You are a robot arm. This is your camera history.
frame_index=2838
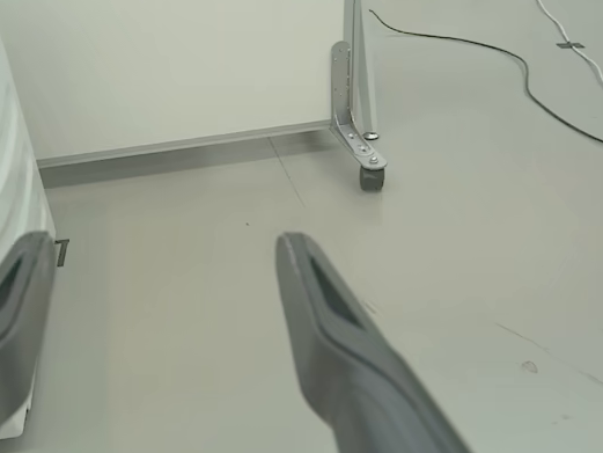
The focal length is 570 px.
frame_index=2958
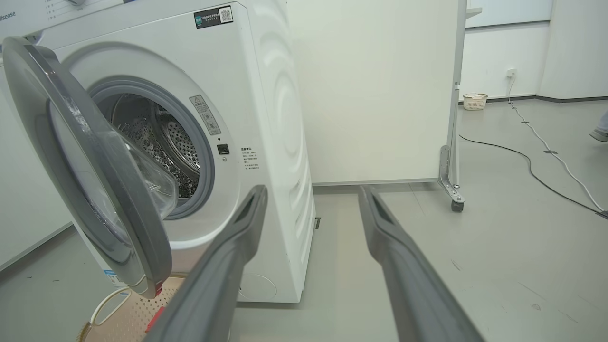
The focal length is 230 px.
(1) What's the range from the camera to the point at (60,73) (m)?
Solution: 0.253
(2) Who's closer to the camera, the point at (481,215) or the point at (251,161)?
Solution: point at (251,161)
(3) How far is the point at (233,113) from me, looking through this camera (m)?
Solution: 0.422
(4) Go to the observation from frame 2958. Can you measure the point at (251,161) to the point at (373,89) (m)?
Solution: 0.675
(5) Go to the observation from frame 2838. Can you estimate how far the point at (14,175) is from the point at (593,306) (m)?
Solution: 0.768
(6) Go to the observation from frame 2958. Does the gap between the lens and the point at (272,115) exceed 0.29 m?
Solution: yes
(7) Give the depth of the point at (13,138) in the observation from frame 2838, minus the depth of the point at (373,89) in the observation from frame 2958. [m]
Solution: -0.162
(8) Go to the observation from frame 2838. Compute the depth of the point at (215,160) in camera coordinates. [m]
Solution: 1.217
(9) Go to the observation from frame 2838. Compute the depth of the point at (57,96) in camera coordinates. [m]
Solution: 0.968
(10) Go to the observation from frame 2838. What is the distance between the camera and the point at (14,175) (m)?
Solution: 0.717
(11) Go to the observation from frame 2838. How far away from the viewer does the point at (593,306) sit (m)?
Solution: 0.816
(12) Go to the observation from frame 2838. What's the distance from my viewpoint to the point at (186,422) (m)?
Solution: 0.633
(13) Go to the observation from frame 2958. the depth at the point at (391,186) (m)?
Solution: 1.195
